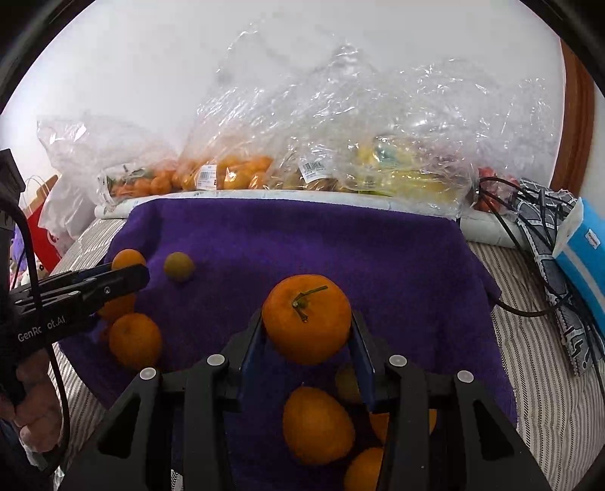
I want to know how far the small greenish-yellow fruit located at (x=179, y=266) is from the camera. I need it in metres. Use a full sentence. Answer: The camera sees the small greenish-yellow fruit located at (x=179, y=266) at a depth of 0.174 m.
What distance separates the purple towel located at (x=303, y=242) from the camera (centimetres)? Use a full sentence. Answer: The purple towel located at (x=303, y=242) lies at roughly 20.3 cm from the camera.
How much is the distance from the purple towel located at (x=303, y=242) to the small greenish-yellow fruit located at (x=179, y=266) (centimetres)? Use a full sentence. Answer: The distance of the purple towel located at (x=303, y=242) from the small greenish-yellow fruit located at (x=179, y=266) is about 11.0 cm.
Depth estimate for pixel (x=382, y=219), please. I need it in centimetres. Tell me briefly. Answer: The range from the camera to pixel (x=382, y=219) is 18.1 cm.
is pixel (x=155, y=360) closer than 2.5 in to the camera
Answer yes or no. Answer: No.
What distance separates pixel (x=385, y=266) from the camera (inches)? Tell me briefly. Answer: Looking through the camera, pixel (x=385, y=266) is about 6.9 in away.
